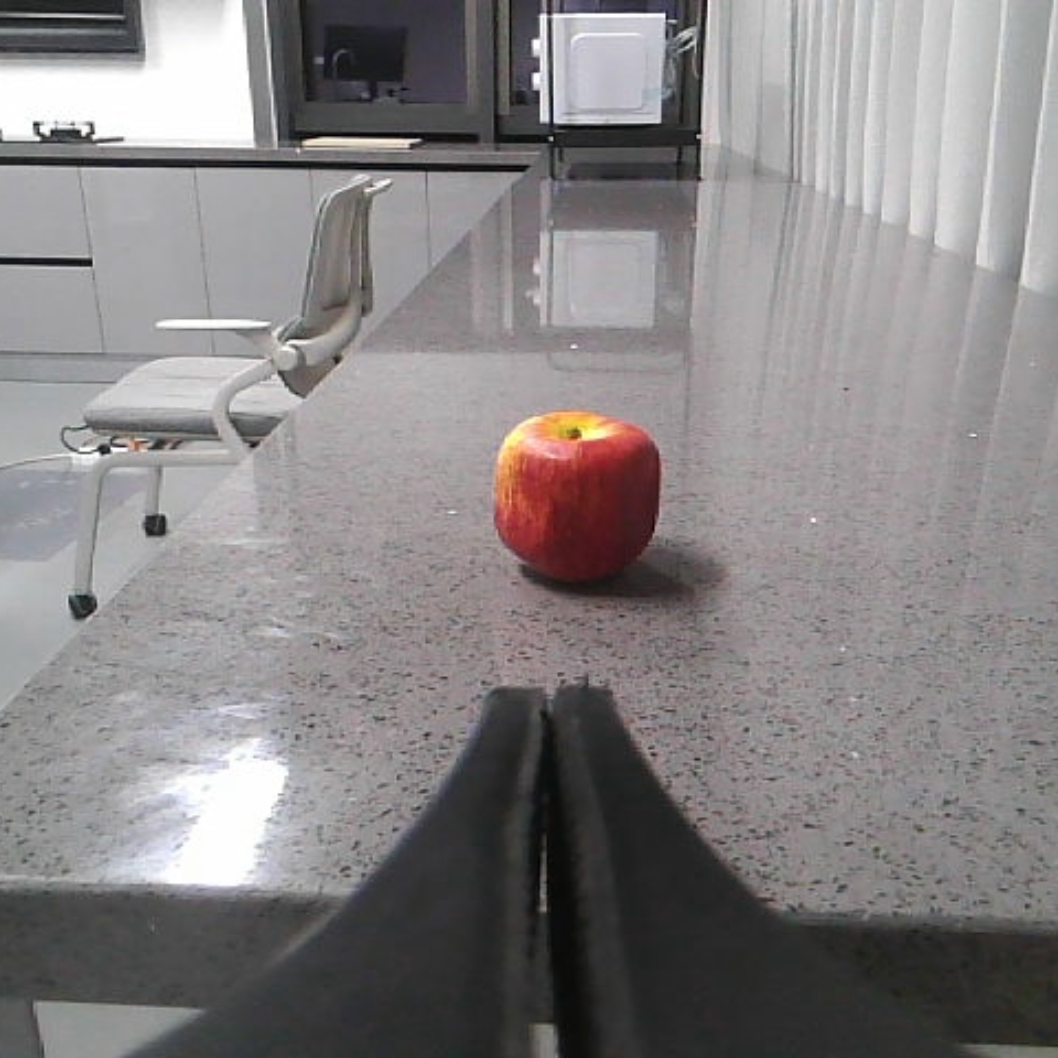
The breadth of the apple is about 69 mm.
